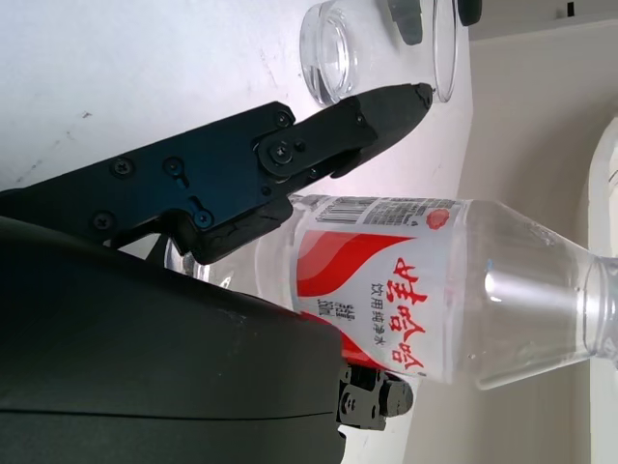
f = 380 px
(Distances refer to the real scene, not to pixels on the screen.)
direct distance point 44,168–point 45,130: 1.1 cm
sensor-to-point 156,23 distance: 14.3 cm
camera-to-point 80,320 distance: 4.9 cm
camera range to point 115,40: 12.9 cm
